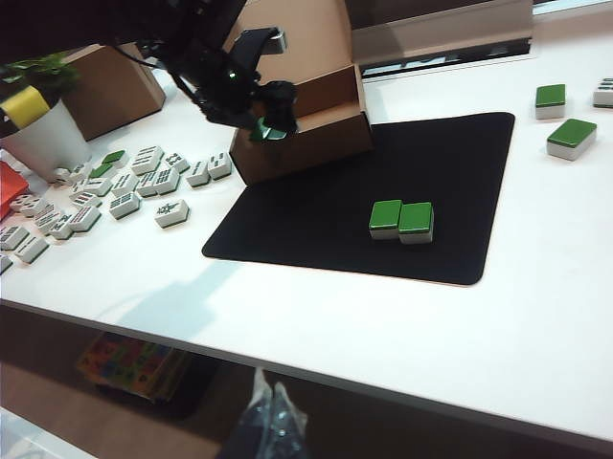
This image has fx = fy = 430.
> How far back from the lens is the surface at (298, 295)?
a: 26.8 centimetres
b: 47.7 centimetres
b
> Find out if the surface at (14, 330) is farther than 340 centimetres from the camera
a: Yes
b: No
b
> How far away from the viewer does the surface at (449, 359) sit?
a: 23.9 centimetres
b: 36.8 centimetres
b
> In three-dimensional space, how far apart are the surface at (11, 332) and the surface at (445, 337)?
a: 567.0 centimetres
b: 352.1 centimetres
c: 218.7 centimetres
c
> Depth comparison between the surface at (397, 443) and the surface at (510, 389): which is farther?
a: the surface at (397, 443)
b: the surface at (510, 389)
a
